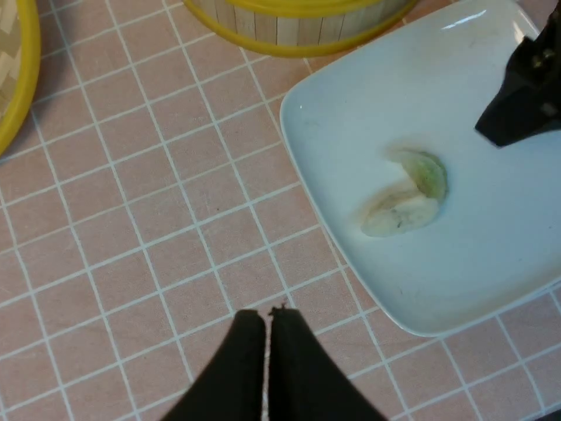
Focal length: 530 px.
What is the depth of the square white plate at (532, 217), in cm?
42.3
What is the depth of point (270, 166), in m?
0.441
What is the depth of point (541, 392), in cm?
39.7
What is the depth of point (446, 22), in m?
0.450
